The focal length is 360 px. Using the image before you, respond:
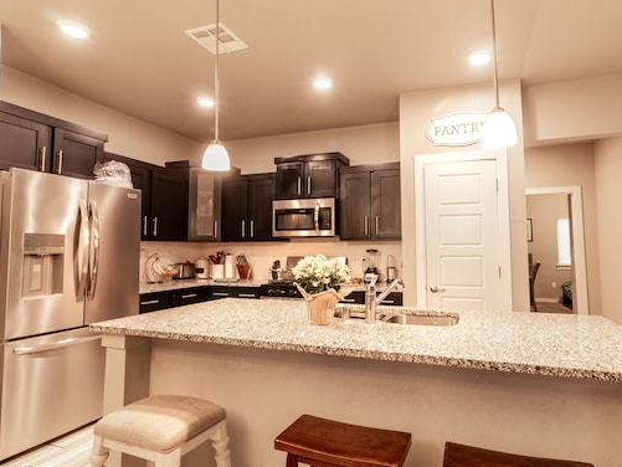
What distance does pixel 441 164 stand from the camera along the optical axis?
10.9ft

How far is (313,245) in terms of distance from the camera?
15.6ft

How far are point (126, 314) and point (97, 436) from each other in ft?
6.04

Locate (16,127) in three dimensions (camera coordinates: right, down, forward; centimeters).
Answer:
(-217, -79, 293)

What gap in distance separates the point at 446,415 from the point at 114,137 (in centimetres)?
429

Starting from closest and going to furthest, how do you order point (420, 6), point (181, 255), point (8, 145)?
point (420, 6), point (8, 145), point (181, 255)

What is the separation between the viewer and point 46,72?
3410 mm

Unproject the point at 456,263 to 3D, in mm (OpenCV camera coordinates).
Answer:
(1353, 282, 3256)

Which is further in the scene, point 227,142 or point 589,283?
point 227,142

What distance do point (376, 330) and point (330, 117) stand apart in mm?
3239

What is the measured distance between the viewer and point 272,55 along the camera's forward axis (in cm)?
295

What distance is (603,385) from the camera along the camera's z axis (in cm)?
124

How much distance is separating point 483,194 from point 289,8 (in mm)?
2190

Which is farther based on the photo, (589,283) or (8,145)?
(589,283)

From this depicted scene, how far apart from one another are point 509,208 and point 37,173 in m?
3.67

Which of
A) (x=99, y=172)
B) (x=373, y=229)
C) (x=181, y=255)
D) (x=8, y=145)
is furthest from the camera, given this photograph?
(x=181, y=255)

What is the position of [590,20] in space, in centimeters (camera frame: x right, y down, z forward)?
(191, -146, 231)

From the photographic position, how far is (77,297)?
291cm

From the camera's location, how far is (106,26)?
8.75ft

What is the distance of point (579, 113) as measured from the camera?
3087 mm

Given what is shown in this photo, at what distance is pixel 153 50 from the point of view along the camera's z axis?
9.69 ft

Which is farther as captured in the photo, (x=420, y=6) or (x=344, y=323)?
(x=420, y=6)

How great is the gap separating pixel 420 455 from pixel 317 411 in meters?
0.48
